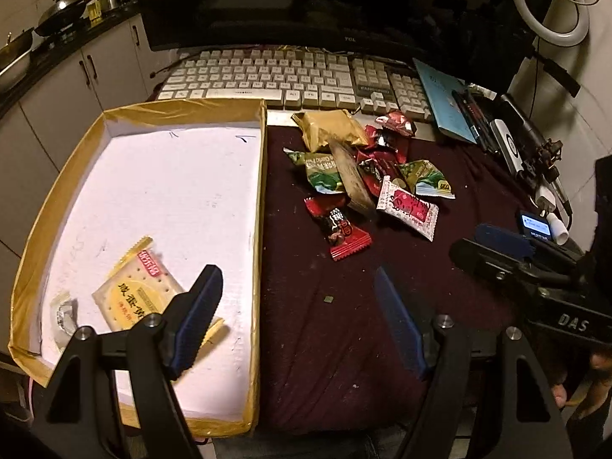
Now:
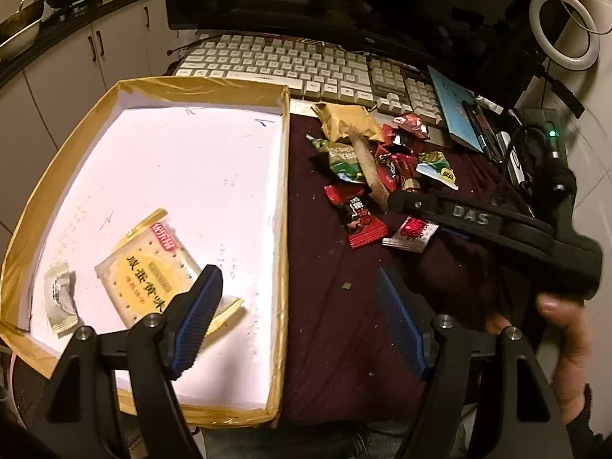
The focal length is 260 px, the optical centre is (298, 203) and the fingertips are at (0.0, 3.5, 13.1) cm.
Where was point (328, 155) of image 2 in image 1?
[305, 167]
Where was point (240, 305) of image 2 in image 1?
[223, 323]
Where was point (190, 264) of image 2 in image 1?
[174, 287]
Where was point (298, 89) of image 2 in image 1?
[278, 100]
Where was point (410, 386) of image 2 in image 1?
[403, 392]
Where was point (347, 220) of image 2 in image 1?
[328, 233]
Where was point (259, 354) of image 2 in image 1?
[242, 369]
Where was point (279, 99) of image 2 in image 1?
[257, 113]
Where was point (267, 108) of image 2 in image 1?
[247, 123]
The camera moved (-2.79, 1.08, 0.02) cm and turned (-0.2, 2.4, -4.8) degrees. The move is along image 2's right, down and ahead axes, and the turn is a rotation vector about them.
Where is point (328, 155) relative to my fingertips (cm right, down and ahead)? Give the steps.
Same point in image 1: (305, 167)
Lens distortion: small
With the camera's turn undone = (305, 167) rotated by (0.2, -2.4, 4.8) degrees = (297, 166)
Disparity in x = 297 − 328 = -31 px
Pixels from centre = 297 − 298 = -1 px
Depth = (focal length × move right − pixels from centre × move ahead) ÷ disparity = (260 × (-2.79) − (-1) × 0.02) ÷ (-31) = (-725.4 − (-0.02)) ÷ (-31) = -725.38 ÷ (-31) = 23.4 cm
Right of the camera ≈ 2.8 cm
Down from the camera ≈ -4.5 cm
From the fingertips = (right, down, depth) − fingertips = (2.8, -4.5, 23.4) − (0.0, 3.5, 13.1) = (2.8, -8.0, 10.3) cm
Between the fingers? no
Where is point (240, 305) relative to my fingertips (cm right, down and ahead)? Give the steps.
Same point in image 1: (223, 323)
Lens distortion: too large to triangulate
Estimated depth ≈ 15.5 cm
Right of the camera ≈ -3.7 cm
Down from the camera ≈ 6.5 cm
From the fingertips = (right, down, depth) − fingertips = (-3.7, 6.5, 15.5) − (0.0, 3.5, 13.1) = (-3.7, 3.0, 2.4) cm
Between the fingers? no
